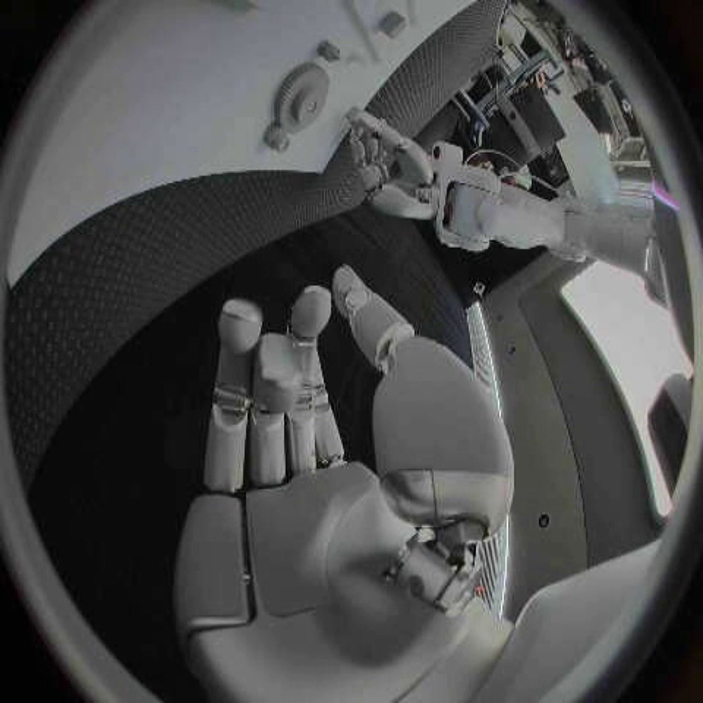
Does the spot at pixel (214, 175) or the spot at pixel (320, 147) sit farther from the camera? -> the spot at pixel (320, 147)
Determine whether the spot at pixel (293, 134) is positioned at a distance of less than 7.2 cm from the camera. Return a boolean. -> false
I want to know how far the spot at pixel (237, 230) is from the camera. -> 22.6 cm
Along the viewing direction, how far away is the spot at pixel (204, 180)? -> 12.6 cm
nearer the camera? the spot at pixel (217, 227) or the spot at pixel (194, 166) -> the spot at pixel (194, 166)
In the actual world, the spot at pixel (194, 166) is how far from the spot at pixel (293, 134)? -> 11.7 cm
